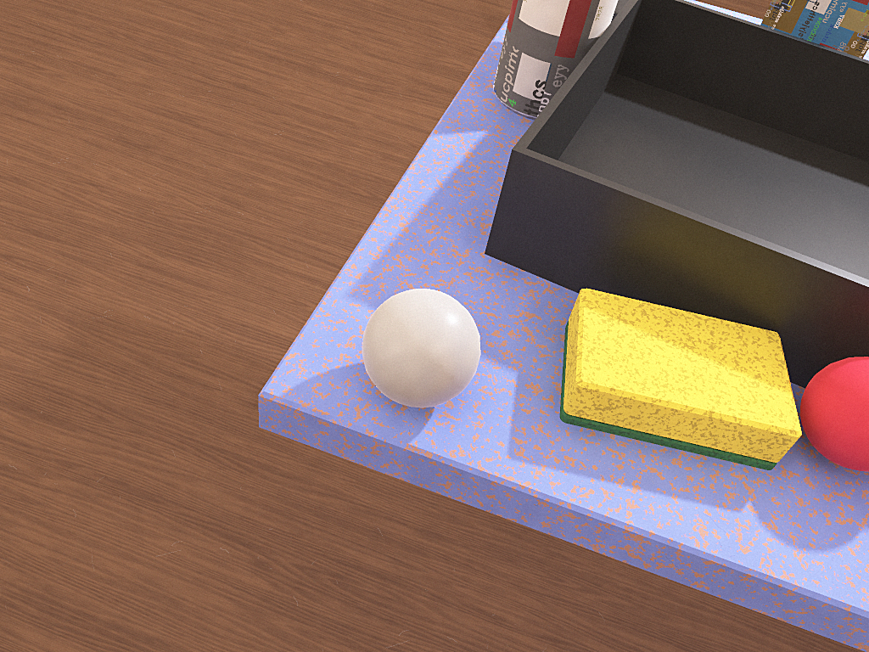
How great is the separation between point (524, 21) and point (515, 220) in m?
0.189

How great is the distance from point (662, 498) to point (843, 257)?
0.266 m

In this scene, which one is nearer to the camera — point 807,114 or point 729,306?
point 729,306

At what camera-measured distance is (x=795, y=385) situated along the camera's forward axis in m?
0.420

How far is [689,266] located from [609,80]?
0.942 feet

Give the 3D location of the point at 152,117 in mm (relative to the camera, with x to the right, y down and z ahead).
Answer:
(-709, -524, 1872)

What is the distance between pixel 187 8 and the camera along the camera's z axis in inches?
90.85

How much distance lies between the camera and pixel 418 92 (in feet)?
7.093

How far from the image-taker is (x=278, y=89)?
205.7cm

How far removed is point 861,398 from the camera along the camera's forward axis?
0.349 metres

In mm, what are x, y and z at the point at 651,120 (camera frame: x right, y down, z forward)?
(176, -167, 603)

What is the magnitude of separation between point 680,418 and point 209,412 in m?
1.065

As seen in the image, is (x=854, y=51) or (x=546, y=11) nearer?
(x=546, y=11)

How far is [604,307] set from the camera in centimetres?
39.2

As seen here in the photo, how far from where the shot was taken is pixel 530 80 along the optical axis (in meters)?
0.556

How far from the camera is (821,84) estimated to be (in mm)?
590

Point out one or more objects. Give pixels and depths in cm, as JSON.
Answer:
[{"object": "ball", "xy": [421, 348], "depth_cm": 32.8}]
